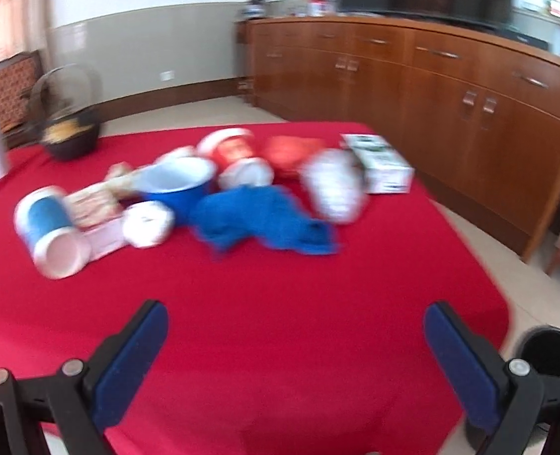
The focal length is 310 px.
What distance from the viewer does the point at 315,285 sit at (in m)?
0.251

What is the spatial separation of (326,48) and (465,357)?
175.9 cm

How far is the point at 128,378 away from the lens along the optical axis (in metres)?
0.076

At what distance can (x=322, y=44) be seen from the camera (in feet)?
4.874

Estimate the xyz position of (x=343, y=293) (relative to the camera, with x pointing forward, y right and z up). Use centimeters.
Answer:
(24.3, 5.2, -5.5)

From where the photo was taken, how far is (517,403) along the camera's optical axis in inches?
1.87

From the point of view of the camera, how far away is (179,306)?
0.762 ft

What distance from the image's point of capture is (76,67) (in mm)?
1897

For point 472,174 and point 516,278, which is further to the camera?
point 472,174

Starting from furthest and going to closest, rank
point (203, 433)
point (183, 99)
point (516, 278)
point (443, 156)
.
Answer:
1. point (183, 99)
2. point (443, 156)
3. point (516, 278)
4. point (203, 433)

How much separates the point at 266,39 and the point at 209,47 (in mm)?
792

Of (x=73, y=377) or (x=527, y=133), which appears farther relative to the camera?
(x=527, y=133)

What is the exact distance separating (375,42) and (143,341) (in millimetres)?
1504

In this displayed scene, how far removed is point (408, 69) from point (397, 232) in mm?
1135

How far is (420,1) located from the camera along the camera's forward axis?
43.53 inches

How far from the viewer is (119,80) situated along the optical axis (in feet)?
7.164

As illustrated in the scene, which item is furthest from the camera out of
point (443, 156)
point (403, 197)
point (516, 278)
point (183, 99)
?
point (183, 99)

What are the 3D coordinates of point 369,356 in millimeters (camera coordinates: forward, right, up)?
(212, 68, -100)

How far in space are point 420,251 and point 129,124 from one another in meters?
2.508

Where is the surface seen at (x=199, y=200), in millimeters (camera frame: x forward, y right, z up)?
(309, -84, 27)

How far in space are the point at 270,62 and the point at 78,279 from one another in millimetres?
2153

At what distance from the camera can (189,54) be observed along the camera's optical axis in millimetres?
2370

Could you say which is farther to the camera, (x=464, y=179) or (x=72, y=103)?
(x=72, y=103)
